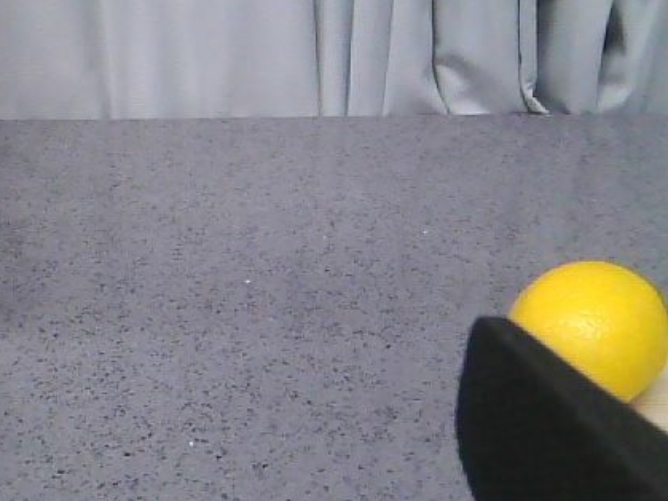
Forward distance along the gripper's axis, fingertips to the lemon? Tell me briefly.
It's 20.8 centimeters.
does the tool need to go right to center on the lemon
yes
